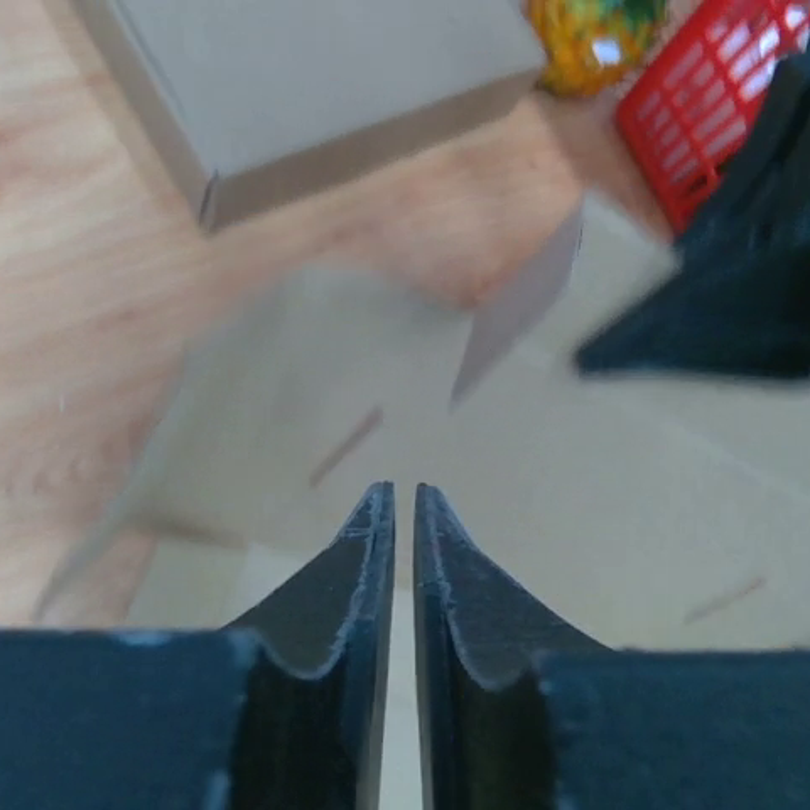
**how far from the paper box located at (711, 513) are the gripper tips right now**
I estimate 24.8 centimeters.

